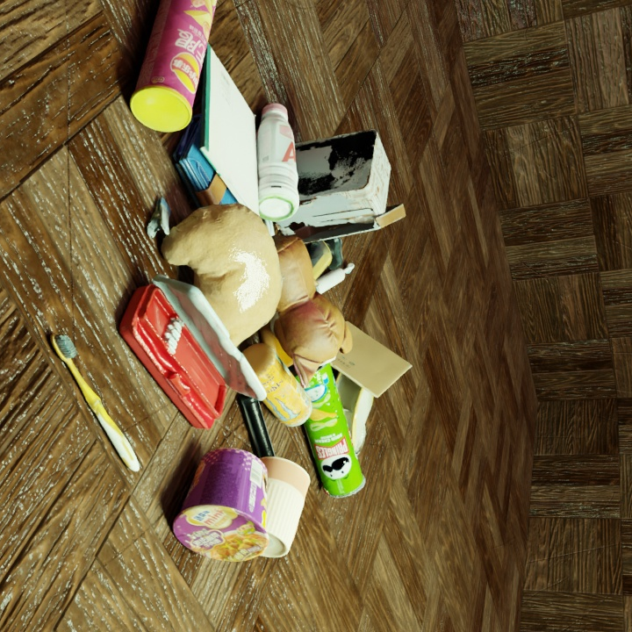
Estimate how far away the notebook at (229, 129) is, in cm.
109.2
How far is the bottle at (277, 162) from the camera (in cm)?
119.0
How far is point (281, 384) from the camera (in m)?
1.113
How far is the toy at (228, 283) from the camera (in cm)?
100.3
